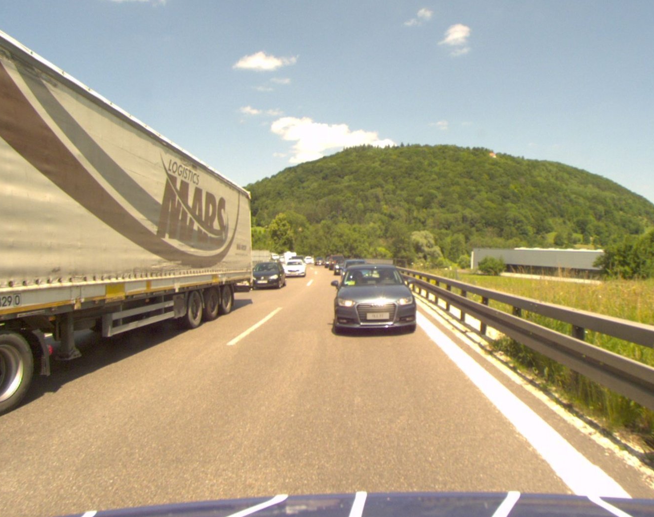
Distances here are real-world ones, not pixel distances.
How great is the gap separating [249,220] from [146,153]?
776 centimetres

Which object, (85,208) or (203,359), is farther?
(203,359)

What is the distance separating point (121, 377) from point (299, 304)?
389 inches

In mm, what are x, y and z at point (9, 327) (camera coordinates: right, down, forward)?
(-3402, 747, 5138)

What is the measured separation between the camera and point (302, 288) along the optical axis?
24.9 m

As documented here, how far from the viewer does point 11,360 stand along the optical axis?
5176 millimetres

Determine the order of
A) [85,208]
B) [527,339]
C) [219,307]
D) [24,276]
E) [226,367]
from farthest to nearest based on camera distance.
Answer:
[219,307] → [226,367] → [85,208] → [527,339] → [24,276]

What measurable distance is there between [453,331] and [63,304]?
294 inches

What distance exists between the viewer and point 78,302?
20.7 ft

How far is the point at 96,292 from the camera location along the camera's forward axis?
265 inches

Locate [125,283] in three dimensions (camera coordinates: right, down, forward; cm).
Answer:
(-320, 41, 752)

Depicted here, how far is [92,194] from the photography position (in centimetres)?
673

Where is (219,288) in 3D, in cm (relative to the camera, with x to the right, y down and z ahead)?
(-288, 82, 1252)

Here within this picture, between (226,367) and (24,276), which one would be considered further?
(226,367)

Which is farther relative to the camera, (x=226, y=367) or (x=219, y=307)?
(x=219, y=307)

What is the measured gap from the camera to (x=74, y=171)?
637 centimetres

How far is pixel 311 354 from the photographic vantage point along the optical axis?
8033mm

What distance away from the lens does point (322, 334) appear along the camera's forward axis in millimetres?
9938

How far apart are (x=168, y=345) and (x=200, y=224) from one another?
309cm

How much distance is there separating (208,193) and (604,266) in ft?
205

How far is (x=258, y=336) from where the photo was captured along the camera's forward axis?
10.1 m

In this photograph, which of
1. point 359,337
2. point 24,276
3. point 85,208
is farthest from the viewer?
point 359,337

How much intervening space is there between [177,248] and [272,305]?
7.13 meters
